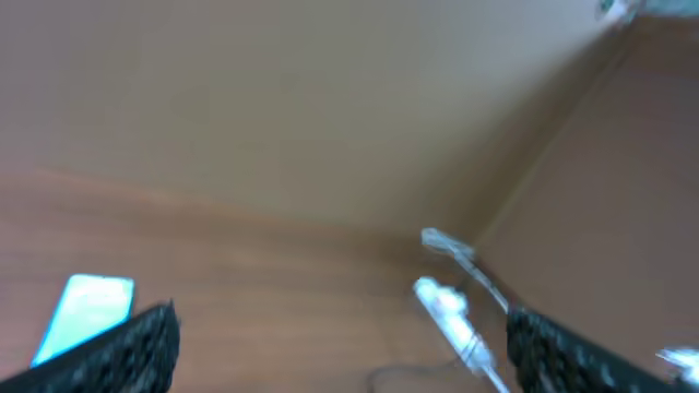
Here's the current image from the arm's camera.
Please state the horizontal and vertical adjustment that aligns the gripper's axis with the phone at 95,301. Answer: 29 centimeters left and 21 centimeters down
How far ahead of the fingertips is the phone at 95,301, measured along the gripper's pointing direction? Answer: 24 centimeters
